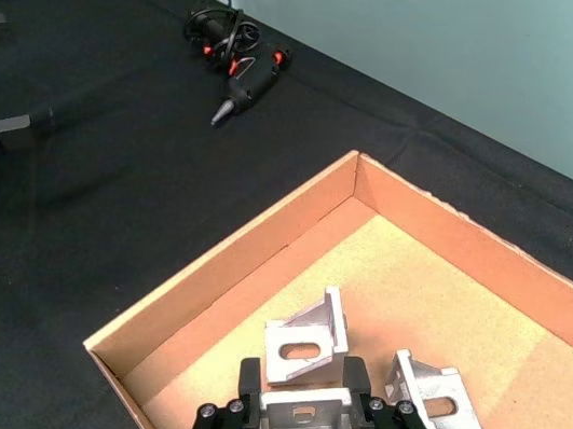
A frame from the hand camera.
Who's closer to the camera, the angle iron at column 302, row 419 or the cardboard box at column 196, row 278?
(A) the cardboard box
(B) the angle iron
(B)
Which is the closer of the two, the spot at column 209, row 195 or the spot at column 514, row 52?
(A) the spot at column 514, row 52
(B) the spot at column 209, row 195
(B)
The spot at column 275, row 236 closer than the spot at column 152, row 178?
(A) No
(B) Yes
(B)
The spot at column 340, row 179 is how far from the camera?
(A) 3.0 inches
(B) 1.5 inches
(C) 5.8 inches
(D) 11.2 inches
(D)
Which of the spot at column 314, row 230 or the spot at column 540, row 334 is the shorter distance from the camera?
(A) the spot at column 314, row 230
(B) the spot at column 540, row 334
(B)
